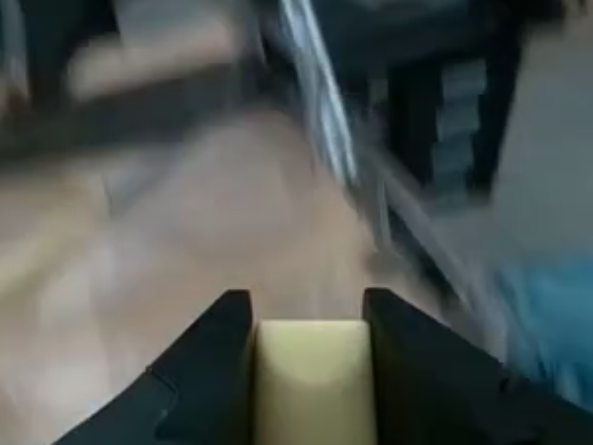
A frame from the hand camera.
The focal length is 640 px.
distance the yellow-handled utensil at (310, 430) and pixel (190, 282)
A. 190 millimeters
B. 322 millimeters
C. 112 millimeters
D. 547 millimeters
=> B.
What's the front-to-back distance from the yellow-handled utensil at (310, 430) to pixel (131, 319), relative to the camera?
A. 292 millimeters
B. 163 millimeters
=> A.
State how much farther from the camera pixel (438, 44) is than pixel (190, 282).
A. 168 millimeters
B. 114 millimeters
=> A.
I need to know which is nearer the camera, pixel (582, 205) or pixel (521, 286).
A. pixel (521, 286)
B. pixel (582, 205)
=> A.
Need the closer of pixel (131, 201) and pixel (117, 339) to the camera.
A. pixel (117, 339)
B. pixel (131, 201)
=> A.
